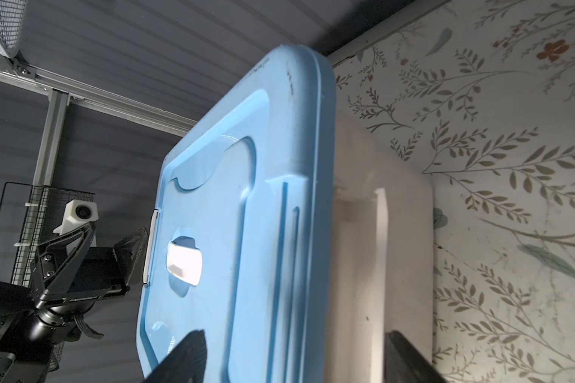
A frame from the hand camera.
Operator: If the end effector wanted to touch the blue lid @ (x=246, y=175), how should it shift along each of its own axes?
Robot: Move 2.5 cm to the left, 3.6 cm up and 6.9 cm forward.
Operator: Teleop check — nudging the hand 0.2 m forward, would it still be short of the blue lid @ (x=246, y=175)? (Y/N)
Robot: N
